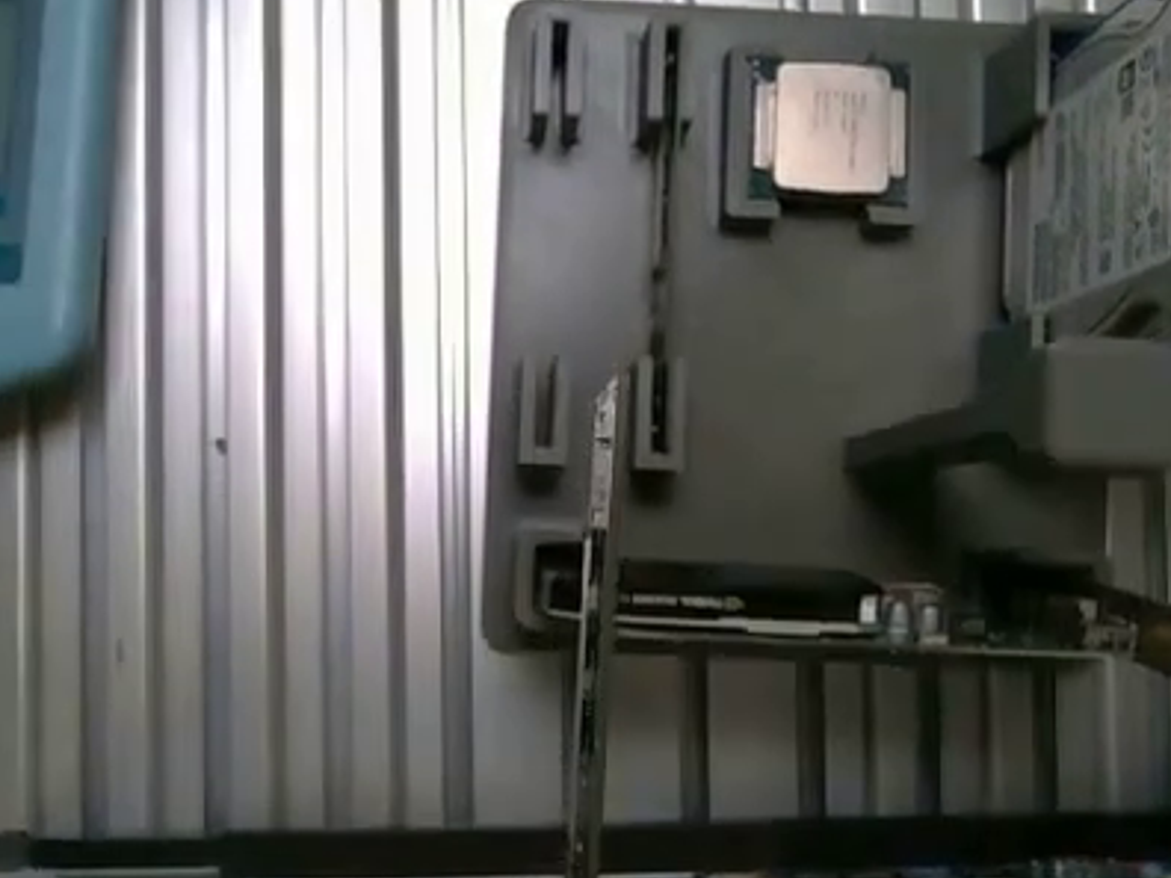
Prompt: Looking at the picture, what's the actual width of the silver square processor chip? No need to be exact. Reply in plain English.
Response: About 5 cm, judging by the image.

